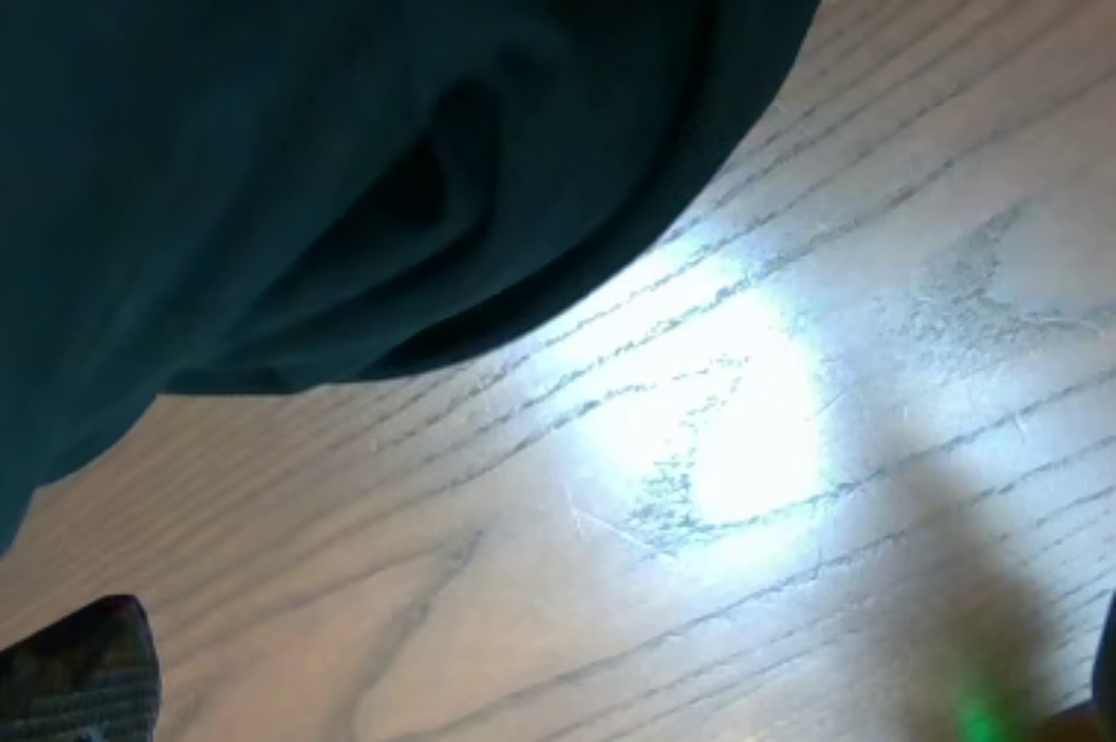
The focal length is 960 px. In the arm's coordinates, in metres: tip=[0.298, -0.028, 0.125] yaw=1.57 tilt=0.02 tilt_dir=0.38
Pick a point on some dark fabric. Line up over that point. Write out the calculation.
Dark fabric: at (225, 89)
Going straight down, the gripper lands at: (617, 218)
Error right in the picture ~ -0.082 m
Error up in the picture ~ 0.030 m
Picture right, in the arm's axes = (cos(yaw), sin(yaw)) = (cos(1.57), sin(1.57)) = (0.001, 1.000)
Picture up, in the arm's axes = (-sin(yaw), cos(yaw)) = (-1.000, 0.001)
Move = error right * picture right + error up * picture up = -0.082 * (0.001, 1.000) + 0.030 * (-1.000, 0.001) = (-0.030, -0.082) m
New position = tip + move = (0.298, -0.028) + (-0.030, -0.082) = (0.268, -0.110) m
Length of the move = sqrt((-0.030)**2 + (-0.082)**2) = 0.087 m
Lined up to begin with (within 0.02 m)? 0.087 >= 0.02, so no
